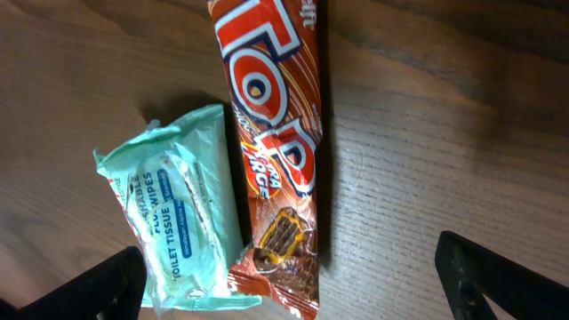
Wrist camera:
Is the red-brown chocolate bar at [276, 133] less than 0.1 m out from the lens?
Nope.
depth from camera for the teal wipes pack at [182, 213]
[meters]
It's roughly 0.149 m from the lens.
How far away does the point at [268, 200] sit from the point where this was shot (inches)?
Somewhere near 5.5 in.
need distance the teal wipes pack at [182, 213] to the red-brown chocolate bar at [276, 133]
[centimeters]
approx 6.8 cm
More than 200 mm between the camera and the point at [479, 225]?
Nope.
